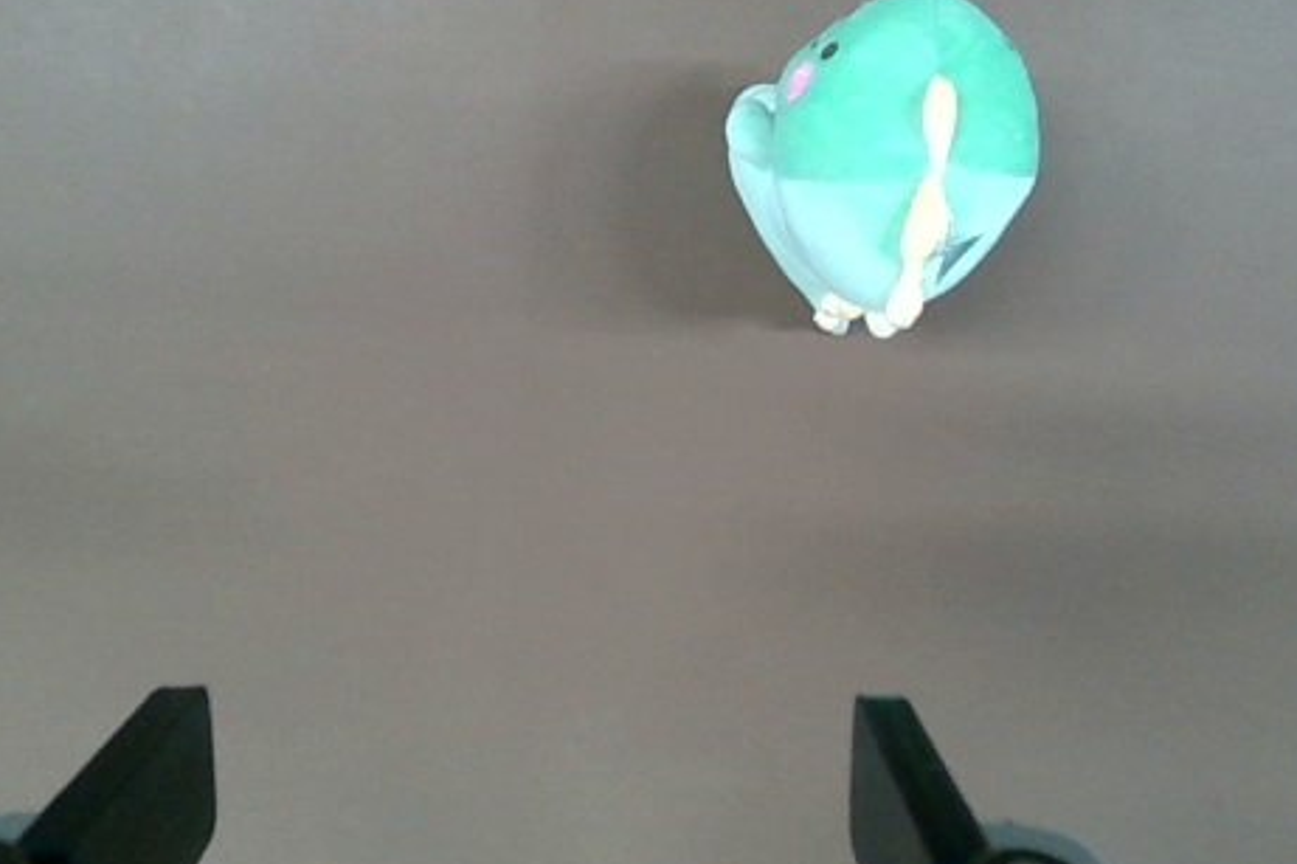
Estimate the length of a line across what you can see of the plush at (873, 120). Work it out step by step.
Actual size: about 10.8 cm
Endpoints: (818, 38), (972, 270)
Size in pixels = sqrt((972 - 818)^2 + (270 - 38)^2) = 278 px
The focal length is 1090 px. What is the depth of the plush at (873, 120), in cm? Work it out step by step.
Distance = focal length * actual size / size in pixels = 1090 * 10.8 / 278 = 42.3 cm
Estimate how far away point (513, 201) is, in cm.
58.4
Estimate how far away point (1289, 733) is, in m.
0.615
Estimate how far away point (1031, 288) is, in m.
0.581
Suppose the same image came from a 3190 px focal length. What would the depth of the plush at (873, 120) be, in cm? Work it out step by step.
Distance = focal length * actual size / size in pixels = 3190 * 10.8 / 278 = 123.9 cm
